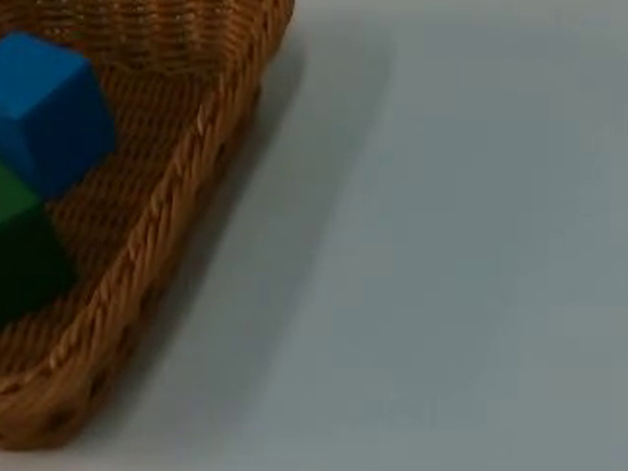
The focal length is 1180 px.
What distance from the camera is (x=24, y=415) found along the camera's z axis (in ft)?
1.421

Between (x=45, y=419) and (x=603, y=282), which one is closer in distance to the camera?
(x=45, y=419)

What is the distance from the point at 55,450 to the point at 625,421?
233 millimetres

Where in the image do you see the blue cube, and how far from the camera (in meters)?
(33,111), 0.558 meters

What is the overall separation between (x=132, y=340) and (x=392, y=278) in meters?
0.119

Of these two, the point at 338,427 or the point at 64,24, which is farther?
the point at 64,24

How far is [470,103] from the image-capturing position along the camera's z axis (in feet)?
2.031

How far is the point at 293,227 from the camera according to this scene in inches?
22.45

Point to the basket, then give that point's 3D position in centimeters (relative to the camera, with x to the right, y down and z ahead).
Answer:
[150,245], at (-6.5, 0.4, 48.2)

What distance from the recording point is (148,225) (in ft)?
1.602

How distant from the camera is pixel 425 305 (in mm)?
523

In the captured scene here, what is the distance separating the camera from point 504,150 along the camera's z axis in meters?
0.590

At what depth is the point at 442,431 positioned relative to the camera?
473 millimetres

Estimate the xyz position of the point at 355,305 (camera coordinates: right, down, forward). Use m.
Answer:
(0.018, 0.031, 0.529)

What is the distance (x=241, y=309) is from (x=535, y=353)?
0.441 feet

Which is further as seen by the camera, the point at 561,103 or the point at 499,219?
the point at 561,103

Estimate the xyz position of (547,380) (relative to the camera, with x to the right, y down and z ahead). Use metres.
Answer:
(0.097, 0.060, 0.484)

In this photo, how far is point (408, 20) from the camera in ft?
2.225

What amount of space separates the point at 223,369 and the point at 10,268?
9.8cm
